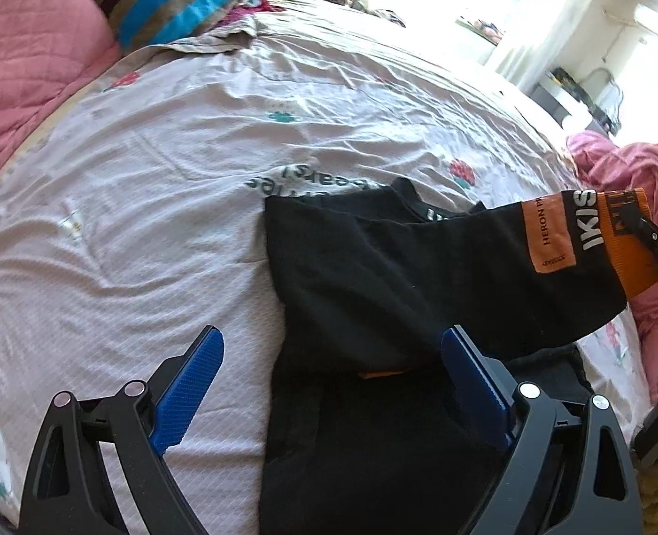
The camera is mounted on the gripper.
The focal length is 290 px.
dist point x=492, y=66 to point x=258, y=22 (m) ... 2.641
sensor-to-point x=261, y=323 distance (m) ... 0.206
d(point x=367, y=297, point x=261, y=323) (m) ... 0.080
viewer distance to point x=492, y=66 (m) ... 1.946
depth diff point x=258, y=22 - point x=367, y=297 (m) ... 0.283
estimated depth of point x=281, y=409 (m) ... 0.166
point x=400, y=297 camera distance (m) ... 0.208
point x=288, y=141 z distance from camera (m) ... 0.317
